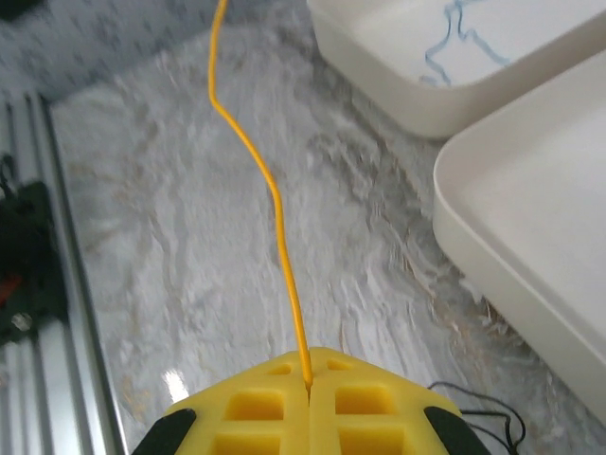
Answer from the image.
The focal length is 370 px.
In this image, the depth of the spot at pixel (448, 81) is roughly 0.41 m.
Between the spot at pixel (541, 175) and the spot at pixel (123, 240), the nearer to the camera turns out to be the spot at pixel (541, 175).
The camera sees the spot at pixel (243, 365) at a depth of 0.29 m.
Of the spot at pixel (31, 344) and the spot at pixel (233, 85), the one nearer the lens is the spot at pixel (31, 344).
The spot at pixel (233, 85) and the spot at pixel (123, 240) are 0.24 m apart.
